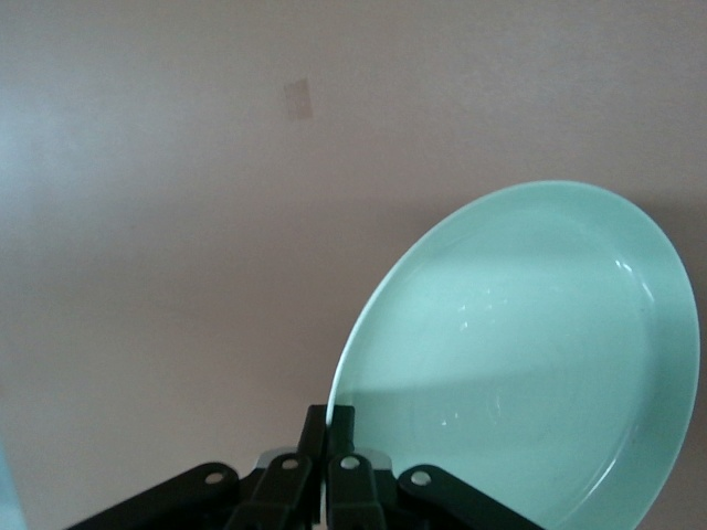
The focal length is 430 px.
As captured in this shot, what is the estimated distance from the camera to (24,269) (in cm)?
57.5

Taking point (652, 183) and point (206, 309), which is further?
point (206, 309)

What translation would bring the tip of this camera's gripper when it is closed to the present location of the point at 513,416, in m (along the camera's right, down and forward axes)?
(0.077, 0.000, 0.017)

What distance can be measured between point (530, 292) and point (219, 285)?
33.0 cm

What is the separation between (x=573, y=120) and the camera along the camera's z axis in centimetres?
26.3

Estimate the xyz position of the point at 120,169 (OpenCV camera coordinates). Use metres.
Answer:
(-0.247, -0.105, 0.444)

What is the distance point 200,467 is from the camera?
0.367ft

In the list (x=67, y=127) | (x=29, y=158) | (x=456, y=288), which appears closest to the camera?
(x=456, y=288)

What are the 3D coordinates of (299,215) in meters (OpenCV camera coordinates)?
(-0.049, -0.046, 0.365)

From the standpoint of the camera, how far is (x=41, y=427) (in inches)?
26.66

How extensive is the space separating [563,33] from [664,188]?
110mm

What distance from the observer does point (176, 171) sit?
41.2 centimetres

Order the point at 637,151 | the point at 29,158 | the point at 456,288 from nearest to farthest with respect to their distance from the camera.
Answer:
the point at 456,288 < the point at 637,151 < the point at 29,158

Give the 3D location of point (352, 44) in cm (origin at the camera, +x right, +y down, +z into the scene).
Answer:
(-0.3, -16.3, 30.8)

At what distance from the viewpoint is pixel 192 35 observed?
0.363 meters

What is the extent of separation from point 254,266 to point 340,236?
98 mm

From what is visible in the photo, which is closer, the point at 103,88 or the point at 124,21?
the point at 124,21

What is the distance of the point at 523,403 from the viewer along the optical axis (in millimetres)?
181

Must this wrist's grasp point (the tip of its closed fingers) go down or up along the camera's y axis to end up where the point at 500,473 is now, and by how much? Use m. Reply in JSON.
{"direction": "down", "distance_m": 0.026}

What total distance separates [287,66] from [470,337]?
268 mm

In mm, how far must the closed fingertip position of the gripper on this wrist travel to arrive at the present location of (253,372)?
295

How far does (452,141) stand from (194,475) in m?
0.259

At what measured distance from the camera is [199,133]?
0.388 meters

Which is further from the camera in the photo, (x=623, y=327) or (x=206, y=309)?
(x=206, y=309)

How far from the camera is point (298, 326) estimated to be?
397 millimetres

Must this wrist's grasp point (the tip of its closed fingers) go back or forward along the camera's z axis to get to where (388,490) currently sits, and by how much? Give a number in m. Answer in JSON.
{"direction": "back", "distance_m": 0.052}

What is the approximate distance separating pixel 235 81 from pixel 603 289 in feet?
1.047
